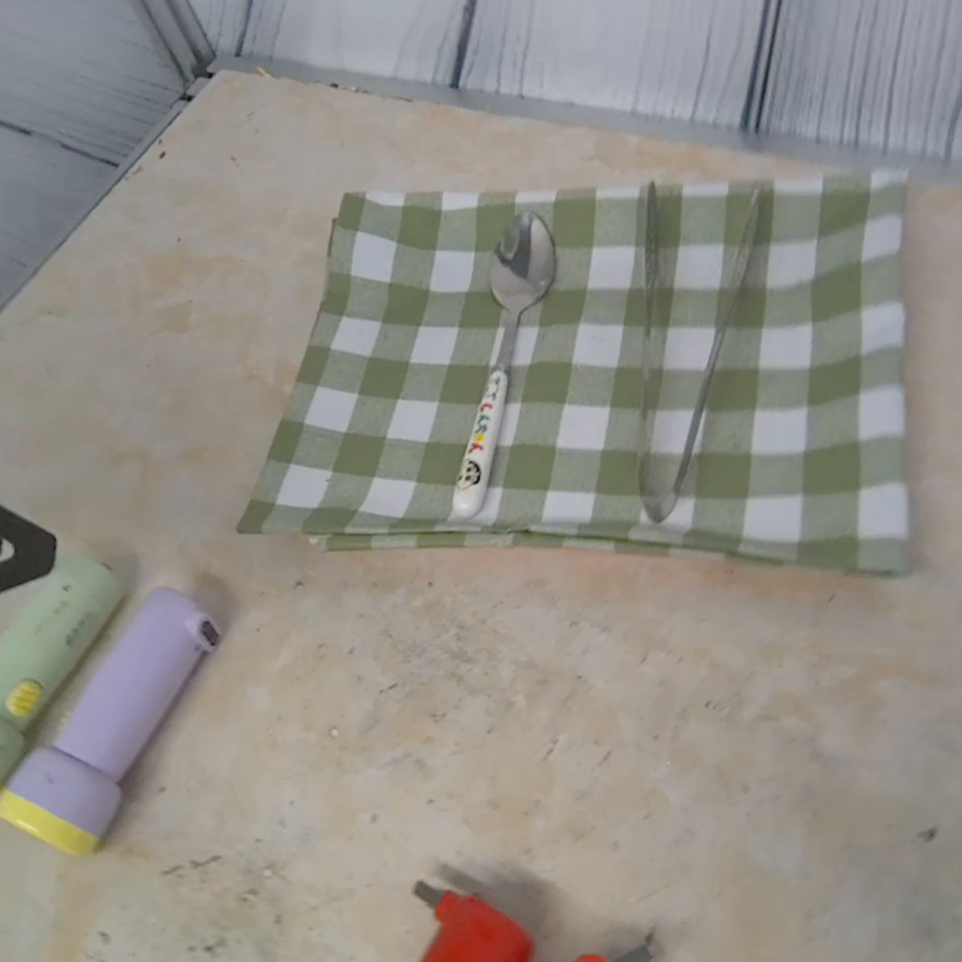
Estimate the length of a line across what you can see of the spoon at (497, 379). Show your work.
Actual size: about 16.8 cm
Edge pixels: (465, 519), (536, 214)
Size in the image = sqrt((536 - 465)^2 + (519 - 214)^2) = 313 px
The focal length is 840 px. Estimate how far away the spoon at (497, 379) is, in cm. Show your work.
Distance from the camera = focal length * actual size / size in the image = 840 * 16.8 / 313 = 45.1 cm
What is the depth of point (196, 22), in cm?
68.3
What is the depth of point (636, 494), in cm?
39.1
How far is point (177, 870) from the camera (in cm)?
37.4
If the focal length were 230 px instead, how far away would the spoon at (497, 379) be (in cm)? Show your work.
Distance from the camera = focal length * actual size / size in the image = 230 * 16.8 / 313 = 12.3 cm
